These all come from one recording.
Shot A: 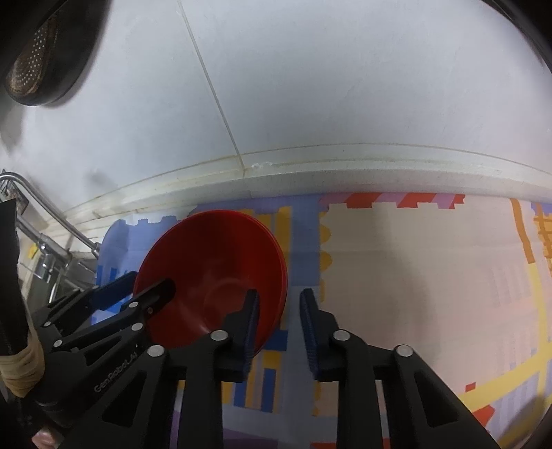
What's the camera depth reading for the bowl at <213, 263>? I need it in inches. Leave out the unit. 6.5
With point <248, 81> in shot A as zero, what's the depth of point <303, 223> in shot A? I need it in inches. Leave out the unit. 2.7
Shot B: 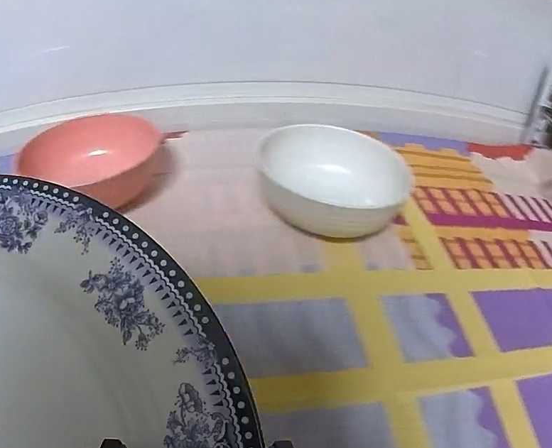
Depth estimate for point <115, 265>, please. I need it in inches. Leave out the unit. 5.0
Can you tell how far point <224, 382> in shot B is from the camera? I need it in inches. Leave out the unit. 4.4
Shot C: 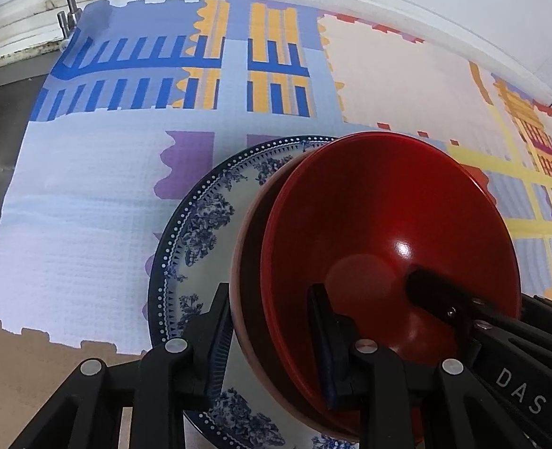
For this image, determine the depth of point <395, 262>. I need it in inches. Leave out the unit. 5.8
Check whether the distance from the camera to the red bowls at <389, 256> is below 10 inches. yes
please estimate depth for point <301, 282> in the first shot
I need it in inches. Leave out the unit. 6.9
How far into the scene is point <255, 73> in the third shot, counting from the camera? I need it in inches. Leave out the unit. 9.4
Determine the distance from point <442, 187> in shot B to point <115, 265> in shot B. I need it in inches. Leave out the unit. 15.1
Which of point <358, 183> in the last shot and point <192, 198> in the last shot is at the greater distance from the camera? point <192, 198> in the last shot
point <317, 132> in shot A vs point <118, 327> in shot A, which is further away point <317, 132> in shot A
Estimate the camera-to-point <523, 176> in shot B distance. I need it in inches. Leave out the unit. 19.5
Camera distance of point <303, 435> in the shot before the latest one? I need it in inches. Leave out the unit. 8.5
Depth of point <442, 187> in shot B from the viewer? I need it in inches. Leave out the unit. 17.2
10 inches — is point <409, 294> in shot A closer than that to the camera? yes
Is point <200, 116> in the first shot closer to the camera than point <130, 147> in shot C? yes
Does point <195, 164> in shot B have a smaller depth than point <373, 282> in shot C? no
